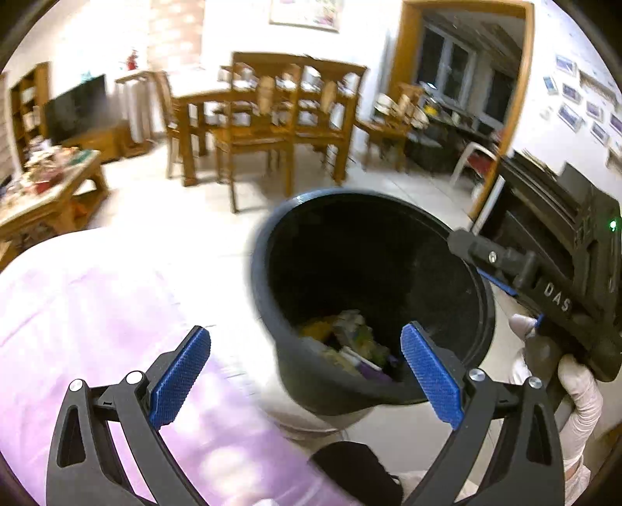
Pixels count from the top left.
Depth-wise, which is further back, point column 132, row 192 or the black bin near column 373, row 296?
point column 132, row 192
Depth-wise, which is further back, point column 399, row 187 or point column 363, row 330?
point column 399, row 187
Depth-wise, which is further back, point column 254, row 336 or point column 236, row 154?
point column 236, row 154
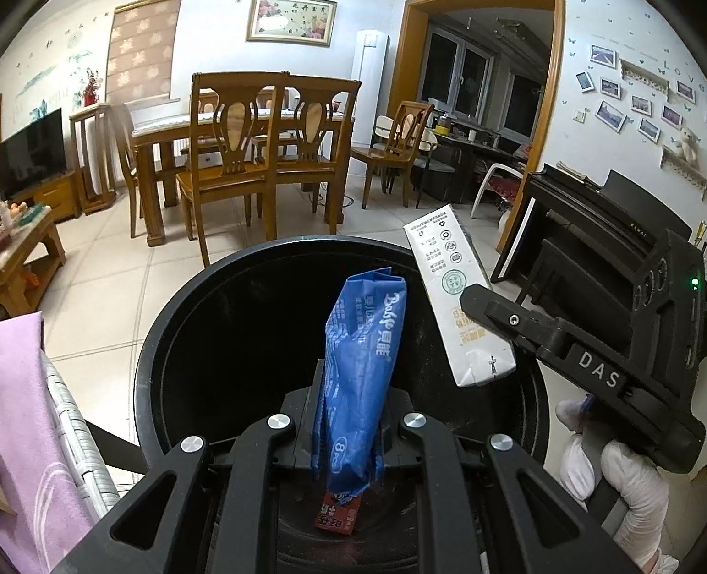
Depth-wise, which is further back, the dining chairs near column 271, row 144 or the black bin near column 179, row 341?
dining chairs
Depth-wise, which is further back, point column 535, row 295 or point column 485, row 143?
point column 485, row 143
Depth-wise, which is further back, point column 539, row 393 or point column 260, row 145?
point column 260, row 145
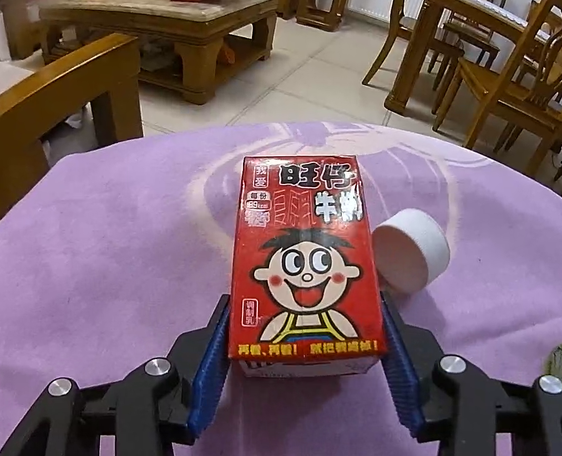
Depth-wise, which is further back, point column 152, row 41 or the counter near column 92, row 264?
point column 152, row 41
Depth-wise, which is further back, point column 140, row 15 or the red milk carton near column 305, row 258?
point column 140, row 15
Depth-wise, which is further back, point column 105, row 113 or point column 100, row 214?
point column 105, row 113
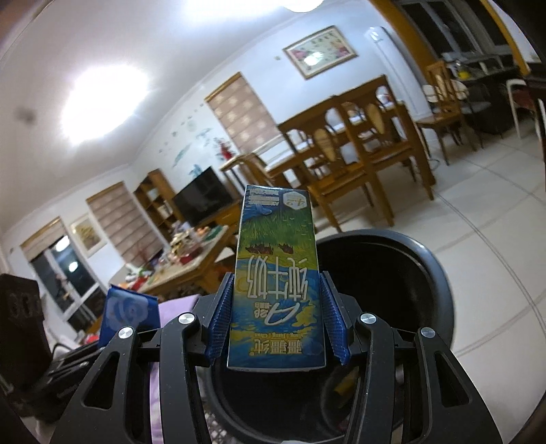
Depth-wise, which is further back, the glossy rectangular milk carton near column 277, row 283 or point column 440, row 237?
point column 440, row 237
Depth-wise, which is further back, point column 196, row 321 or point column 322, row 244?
point column 322, row 244
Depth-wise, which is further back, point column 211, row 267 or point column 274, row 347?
point column 211, row 267
